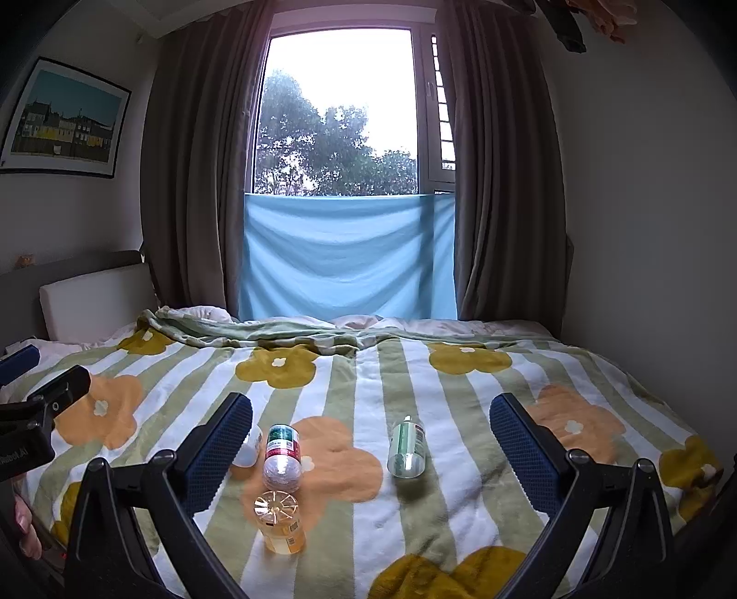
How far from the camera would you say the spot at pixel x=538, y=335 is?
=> about 999 mm
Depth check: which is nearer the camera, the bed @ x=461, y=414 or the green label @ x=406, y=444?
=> the green label
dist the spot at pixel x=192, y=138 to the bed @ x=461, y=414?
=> about 1529 mm
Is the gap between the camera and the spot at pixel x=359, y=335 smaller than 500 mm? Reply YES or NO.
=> NO
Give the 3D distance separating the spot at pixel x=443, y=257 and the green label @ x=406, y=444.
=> about 1089 mm
